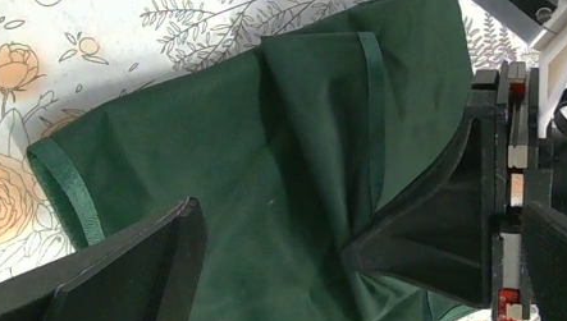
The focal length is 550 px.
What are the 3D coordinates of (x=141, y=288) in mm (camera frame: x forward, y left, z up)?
(115, 27, -25)

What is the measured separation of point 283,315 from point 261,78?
0.452ft

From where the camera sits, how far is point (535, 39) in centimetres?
18.4

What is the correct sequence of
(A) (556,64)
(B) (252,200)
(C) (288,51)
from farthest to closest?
(B) (252,200)
(C) (288,51)
(A) (556,64)

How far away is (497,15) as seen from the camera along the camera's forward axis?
18.6 centimetres

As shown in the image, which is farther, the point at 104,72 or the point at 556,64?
the point at 104,72

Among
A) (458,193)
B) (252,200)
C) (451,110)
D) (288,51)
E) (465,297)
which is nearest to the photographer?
(458,193)

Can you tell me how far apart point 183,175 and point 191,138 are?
0.019 m

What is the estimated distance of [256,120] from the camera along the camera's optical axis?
29.7 centimetres

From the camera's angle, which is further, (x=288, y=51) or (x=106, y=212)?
(x=288, y=51)

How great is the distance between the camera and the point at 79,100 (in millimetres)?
253

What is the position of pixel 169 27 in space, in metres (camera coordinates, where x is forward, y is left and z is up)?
(0.268, 0.052, 0.063)

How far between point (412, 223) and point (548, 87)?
0.299ft

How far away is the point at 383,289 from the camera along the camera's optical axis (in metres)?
0.337

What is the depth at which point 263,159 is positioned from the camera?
303 mm

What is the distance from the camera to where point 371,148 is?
1.037ft

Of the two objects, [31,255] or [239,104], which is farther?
[239,104]

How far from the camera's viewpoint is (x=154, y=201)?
277mm

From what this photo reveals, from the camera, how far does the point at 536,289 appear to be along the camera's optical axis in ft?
0.423

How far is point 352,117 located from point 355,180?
3.6 centimetres

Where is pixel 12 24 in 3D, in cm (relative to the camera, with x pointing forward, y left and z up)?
(23.6, 10.7, 5.5)

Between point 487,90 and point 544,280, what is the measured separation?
0.377 ft

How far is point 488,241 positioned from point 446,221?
0.082 ft
